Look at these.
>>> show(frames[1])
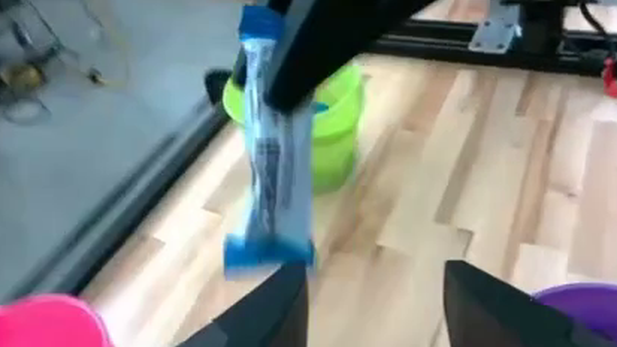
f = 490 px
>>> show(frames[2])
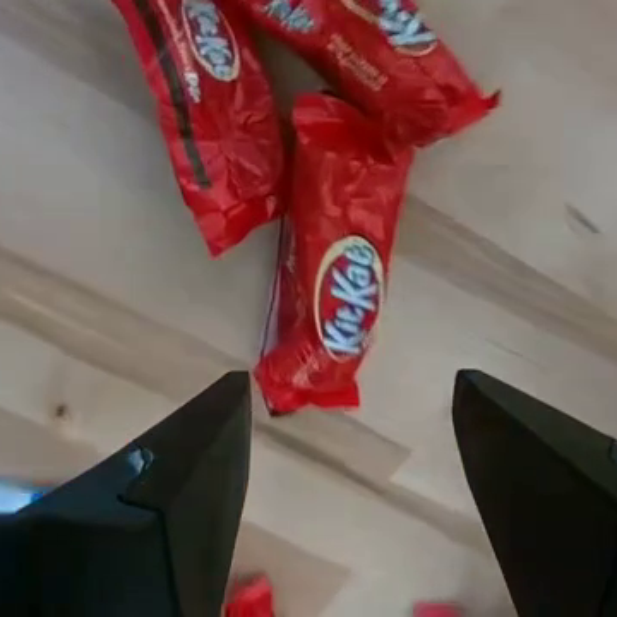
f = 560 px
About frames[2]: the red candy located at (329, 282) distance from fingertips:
43 millimeters
